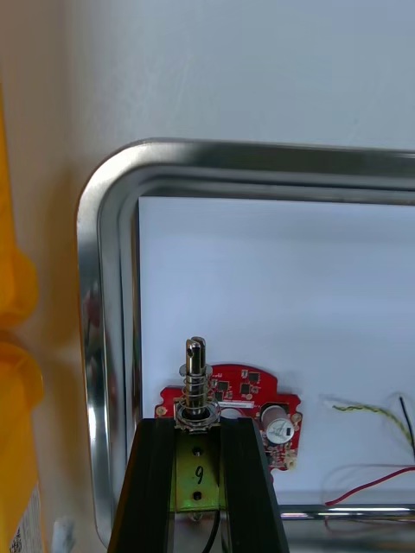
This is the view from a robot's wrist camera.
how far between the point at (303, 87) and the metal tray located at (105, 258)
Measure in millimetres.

127

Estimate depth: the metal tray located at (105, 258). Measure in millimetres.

157

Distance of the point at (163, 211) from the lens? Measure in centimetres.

17.7

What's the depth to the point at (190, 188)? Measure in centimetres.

17.2

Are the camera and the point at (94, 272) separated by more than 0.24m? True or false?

false

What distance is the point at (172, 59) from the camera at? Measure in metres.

0.160

